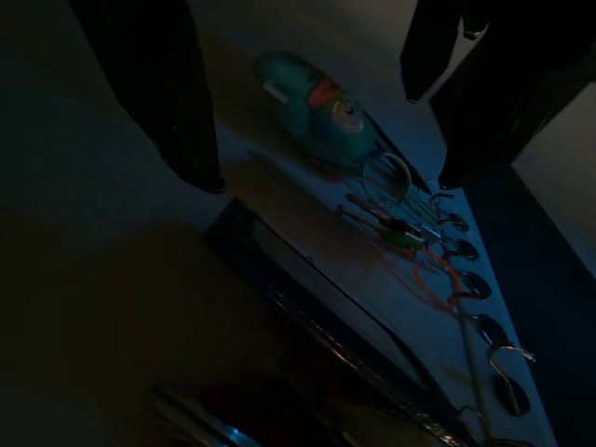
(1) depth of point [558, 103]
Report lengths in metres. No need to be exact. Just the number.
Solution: 0.07
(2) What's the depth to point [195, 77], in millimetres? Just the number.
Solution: 80
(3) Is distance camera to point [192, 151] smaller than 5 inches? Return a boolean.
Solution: true
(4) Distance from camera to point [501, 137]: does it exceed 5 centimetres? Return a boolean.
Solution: true
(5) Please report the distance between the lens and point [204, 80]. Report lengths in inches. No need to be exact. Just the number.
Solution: 3
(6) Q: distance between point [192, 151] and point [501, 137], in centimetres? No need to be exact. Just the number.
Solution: 7
